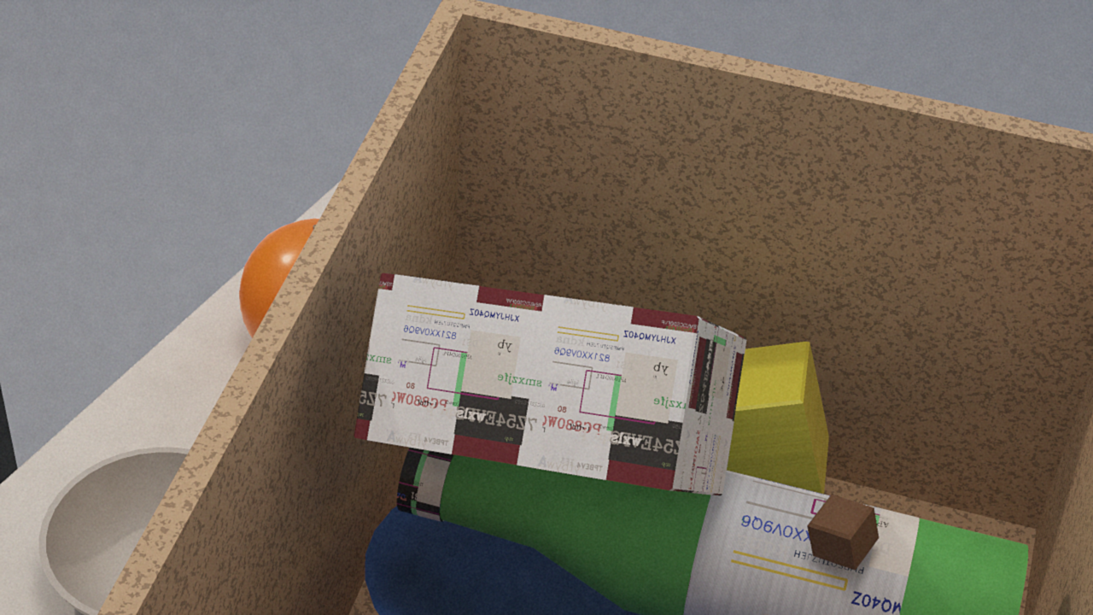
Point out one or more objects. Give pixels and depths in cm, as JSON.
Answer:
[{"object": "box", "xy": [552, 383], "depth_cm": 67.4}]

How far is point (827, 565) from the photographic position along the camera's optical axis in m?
0.718

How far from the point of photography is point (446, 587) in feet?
2.609

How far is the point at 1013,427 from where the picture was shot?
34.43 inches

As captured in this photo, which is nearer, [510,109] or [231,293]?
[510,109]

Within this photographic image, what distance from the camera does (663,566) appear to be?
0.727 metres

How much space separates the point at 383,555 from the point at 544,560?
0.270 feet

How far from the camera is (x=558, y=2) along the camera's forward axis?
2347 millimetres

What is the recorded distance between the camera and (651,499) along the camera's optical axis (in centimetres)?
73.2

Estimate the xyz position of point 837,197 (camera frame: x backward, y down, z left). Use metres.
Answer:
(-0.816, -0.045, -0.118)

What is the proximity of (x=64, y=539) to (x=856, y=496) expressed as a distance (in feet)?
1.161

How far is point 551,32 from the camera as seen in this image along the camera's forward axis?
801 millimetres

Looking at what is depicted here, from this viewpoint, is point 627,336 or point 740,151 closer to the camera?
point 627,336

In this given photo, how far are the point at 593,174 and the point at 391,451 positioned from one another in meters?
0.148

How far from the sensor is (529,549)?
84.1cm

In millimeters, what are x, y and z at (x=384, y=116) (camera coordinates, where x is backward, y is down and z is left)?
(-758, -72, 61)

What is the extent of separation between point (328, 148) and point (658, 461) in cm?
152.2

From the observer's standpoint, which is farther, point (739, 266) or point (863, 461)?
point (863, 461)
